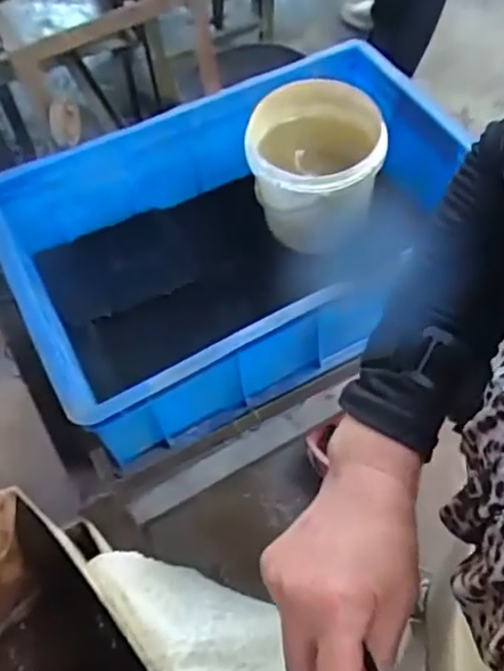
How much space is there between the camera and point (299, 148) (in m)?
0.838

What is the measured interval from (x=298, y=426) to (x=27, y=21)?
5.882ft

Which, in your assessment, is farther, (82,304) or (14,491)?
(82,304)

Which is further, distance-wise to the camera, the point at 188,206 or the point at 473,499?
the point at 188,206

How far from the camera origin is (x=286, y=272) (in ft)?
2.754

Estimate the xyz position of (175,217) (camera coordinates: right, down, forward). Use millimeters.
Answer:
(-103, -159, 894)

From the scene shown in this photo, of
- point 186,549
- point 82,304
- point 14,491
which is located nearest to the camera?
point 14,491

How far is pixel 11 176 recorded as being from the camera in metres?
0.737

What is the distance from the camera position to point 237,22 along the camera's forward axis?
209.2 cm

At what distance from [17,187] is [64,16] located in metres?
1.709

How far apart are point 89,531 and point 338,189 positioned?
42.9cm

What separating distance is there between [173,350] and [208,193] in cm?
23.9

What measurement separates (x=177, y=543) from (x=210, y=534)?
2.55 inches

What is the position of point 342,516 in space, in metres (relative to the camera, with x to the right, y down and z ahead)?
(0.049, 0.097, 0.349)

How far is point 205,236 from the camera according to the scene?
862 millimetres

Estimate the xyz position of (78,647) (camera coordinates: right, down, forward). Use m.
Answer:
(-0.157, 0.283, 0.597)

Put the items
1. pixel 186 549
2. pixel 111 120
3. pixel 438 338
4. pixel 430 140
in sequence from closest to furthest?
pixel 438 338, pixel 430 140, pixel 186 549, pixel 111 120

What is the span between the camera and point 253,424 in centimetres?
72.8

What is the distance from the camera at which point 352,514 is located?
349 mm

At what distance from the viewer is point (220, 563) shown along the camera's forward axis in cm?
128.9

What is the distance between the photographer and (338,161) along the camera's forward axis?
2.829 ft

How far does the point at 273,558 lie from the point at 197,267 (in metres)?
0.523
